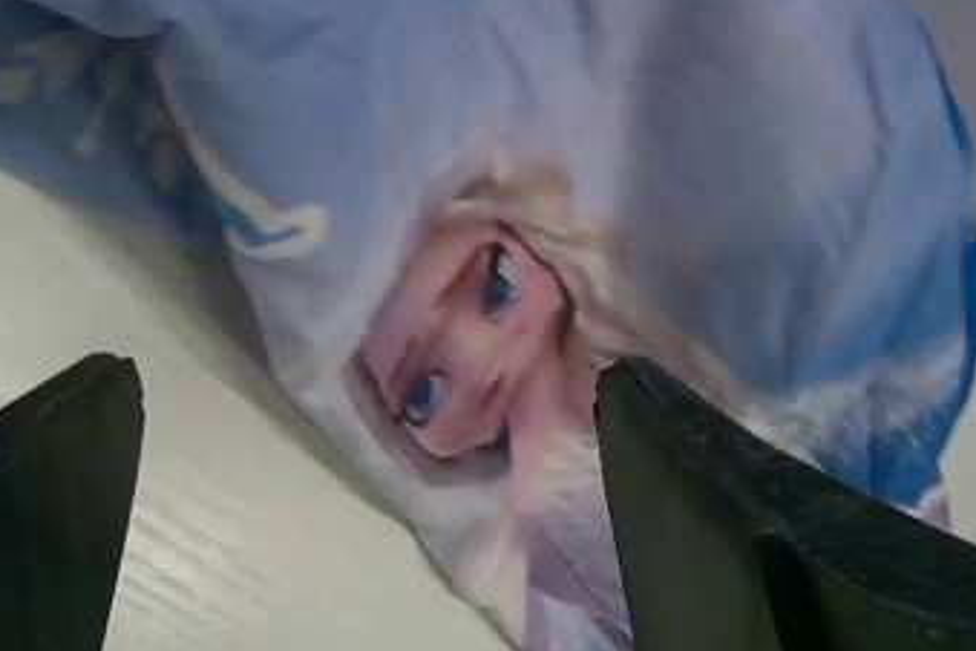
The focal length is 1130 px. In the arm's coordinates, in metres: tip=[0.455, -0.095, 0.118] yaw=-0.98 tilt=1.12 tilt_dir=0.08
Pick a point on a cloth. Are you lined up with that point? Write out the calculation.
Cloth: pixel (447, 10)
Spot straight below the gripper: (22, 348)
Offset right in the image ≈ 0.066 m
Offset up in the image ≈ 0.069 m
Image right, in the arm's axes = (cos(yaw), sin(yaw)) = (cos(-0.98), sin(-0.98)) = (0.557, -0.830)
Image up, in the arm's axes = (-sin(yaw), cos(yaw)) = (0.830, 0.557)
Move = offset right * image right + offset up * image up = 0.066 * (0.557, -0.830) + 0.069 * (0.830, 0.557) = (0.094, -0.016) m
New position = tip + move = (0.455, -0.095) + (0.094, -0.016) = (0.549, -0.111) m
Length of the move = sqrt(0.094^2 + (-0.016)^2) = 0.095 m
Lined up (within 0.02 m)? 0.095 >= 0.02, so no
